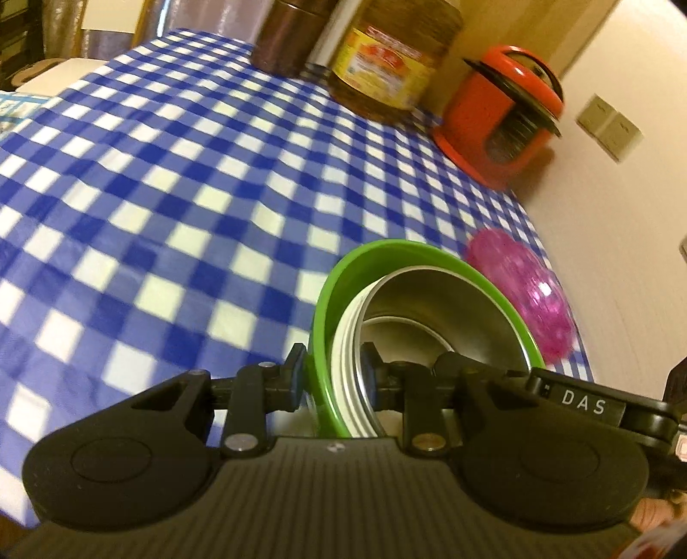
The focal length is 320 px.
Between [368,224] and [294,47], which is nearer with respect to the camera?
[368,224]

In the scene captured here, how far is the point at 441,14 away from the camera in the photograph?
361mm

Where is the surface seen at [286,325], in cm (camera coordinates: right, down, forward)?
(-3.6, 3.8, 22.6)

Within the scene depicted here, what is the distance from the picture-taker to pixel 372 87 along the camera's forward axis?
1.533ft

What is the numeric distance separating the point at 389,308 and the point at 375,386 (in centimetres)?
7.9

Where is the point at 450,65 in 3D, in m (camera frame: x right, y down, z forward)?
(0.256, -0.463, 0.577)

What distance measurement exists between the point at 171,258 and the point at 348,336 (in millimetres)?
157

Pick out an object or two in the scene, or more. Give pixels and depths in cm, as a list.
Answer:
- green bowl (339, 275): 14.1 cm
- steel bowl (451, 310): 17.8 cm
- red rice cooker (503, 116): 45.6 cm
- large oil bottle (387, 65): 43.1 cm

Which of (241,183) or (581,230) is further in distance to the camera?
(581,230)

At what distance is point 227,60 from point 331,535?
618 mm

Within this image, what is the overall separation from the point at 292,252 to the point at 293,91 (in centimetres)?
35.4

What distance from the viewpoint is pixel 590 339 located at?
40.5 centimetres

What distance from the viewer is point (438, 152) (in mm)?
571

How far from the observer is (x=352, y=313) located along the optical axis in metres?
0.133

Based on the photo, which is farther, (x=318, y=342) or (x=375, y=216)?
(x=375, y=216)

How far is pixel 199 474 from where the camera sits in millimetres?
47

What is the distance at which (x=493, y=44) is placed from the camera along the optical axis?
1.689 feet

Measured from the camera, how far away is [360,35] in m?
0.420
